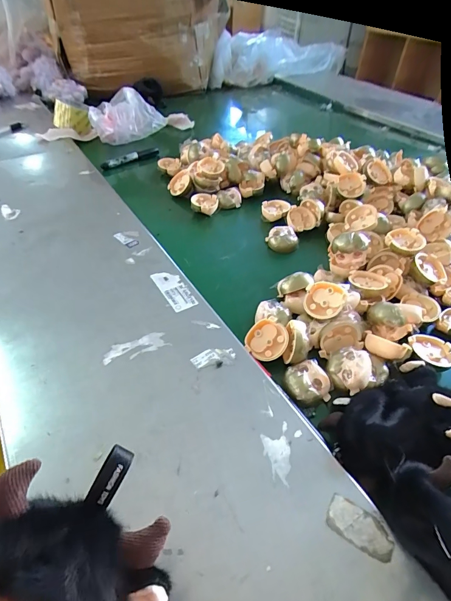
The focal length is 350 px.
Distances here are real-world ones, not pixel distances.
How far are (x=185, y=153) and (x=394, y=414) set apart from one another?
0.649 m

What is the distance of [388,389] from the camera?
0.362 m

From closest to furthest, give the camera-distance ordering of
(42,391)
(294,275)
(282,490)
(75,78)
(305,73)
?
(282,490), (42,391), (294,275), (75,78), (305,73)

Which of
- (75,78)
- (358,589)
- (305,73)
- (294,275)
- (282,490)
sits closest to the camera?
(358,589)

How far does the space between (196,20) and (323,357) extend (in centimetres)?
125.3

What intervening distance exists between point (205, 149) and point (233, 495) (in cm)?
63.8

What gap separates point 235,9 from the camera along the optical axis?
1304mm

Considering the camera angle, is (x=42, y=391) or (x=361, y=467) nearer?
(x=361, y=467)

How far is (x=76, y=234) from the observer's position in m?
0.531

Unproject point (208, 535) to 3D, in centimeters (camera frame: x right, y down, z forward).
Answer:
(-1.3, 17.5, 26.1)

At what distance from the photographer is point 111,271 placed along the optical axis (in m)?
0.475

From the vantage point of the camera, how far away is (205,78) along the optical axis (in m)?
1.247

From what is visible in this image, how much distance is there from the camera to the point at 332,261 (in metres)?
0.524

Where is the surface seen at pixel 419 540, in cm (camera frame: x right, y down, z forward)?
(14.1, 17.5, 25.5)

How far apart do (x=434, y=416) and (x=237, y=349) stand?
19.8 cm

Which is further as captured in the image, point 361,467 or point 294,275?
point 294,275

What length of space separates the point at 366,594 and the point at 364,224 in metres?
0.467

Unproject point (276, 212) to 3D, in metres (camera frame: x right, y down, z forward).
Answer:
(0.089, -0.154, 0.611)

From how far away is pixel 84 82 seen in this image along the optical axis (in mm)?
1060

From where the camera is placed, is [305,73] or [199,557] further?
[305,73]

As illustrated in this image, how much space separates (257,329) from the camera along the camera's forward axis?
414 millimetres

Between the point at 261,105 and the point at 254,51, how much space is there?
19.4cm

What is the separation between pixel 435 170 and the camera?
674mm
